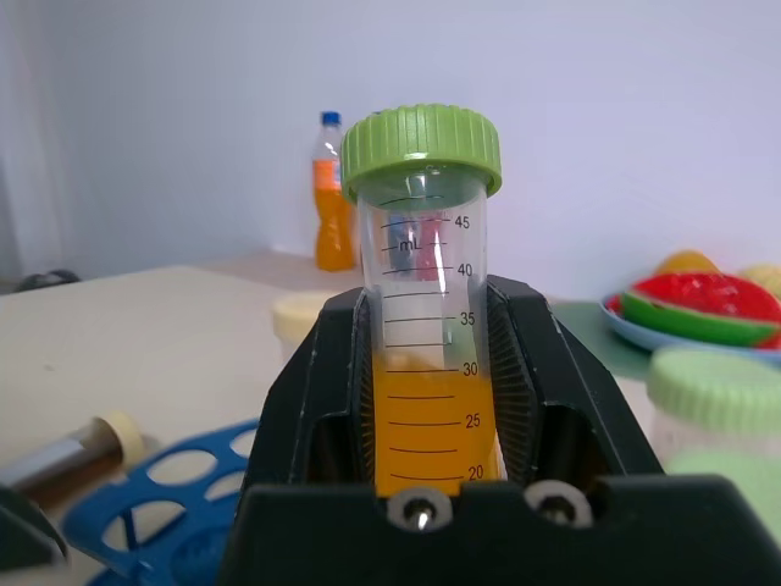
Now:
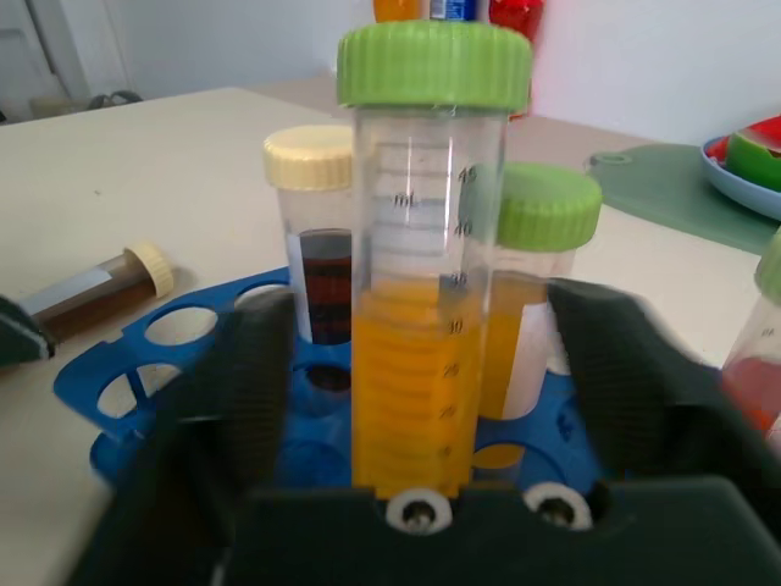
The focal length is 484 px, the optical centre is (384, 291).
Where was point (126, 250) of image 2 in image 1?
[95, 420]
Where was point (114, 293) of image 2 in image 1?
[83, 464]
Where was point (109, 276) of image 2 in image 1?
[80, 446]
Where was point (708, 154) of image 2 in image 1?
[606, 307]
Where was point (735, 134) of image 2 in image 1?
[624, 292]
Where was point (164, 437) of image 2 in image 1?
on the gripper
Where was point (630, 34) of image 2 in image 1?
[527, 217]
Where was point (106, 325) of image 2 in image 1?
[69, 499]
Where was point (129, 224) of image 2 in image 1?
[87, 396]
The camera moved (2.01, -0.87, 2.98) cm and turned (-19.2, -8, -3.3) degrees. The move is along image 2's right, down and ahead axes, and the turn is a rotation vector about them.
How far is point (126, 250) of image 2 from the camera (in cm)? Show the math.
Same point in image 1: (95, 420)
Lens distortion: small
Without the rotation = (95, 420) rotated by (19.2, 8, 3.3) degrees = (184, 238)
Disparity in x = 184 - 126 = 58 px
Pixels from centre = 184 - 384 = -200 px
Depth = (focal length * move right - pixels from centre * move ahead) / disparity = (484 * 2.01 - (-200) * 2.98) / 58 = (972.84 - (-596)) / 58 = 1568.84 / 58 = 27.0 cm
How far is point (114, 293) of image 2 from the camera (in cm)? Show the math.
Same point in image 1: (83, 464)
Lens distortion: small
Without the rotation = (83, 464) rotated by (19.2, 8, 3.3) degrees = (179, 276)
Disparity in x = 179 - 114 = 65 px
Pixels from centre = 179 - 384 = -205 px
Depth = (focal length * move right - pixels from centre * move ahead) / disparity = (484 * 2.01 - (-205) * 2.98) / 65 = (972.84 - (-610.9)) / 65 = 1583.74 / 65 = 24.4 cm
